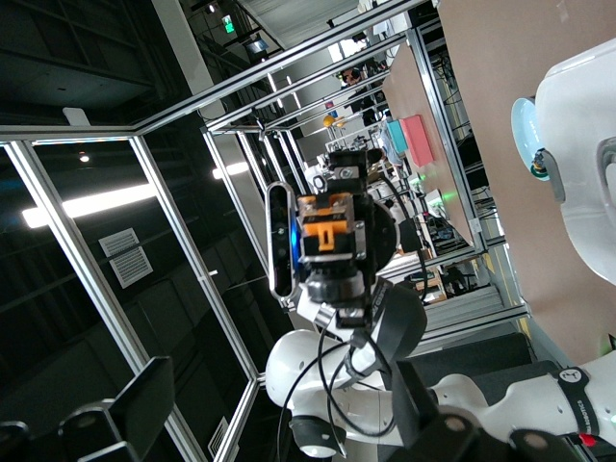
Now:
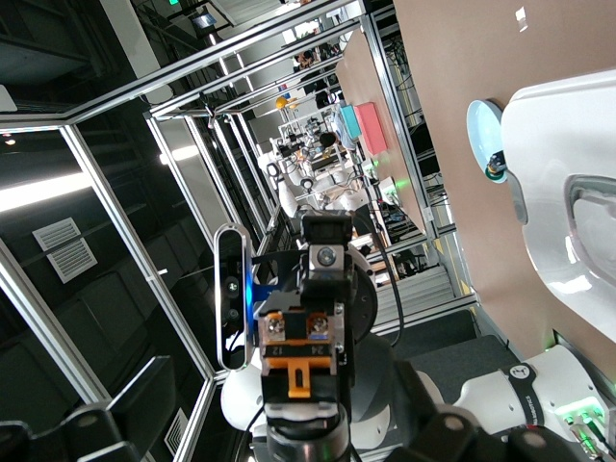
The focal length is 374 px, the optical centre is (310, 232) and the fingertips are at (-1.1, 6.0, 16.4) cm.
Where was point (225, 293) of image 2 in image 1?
[275, 236]
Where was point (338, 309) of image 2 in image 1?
[359, 225]
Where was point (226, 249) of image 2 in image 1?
[275, 201]
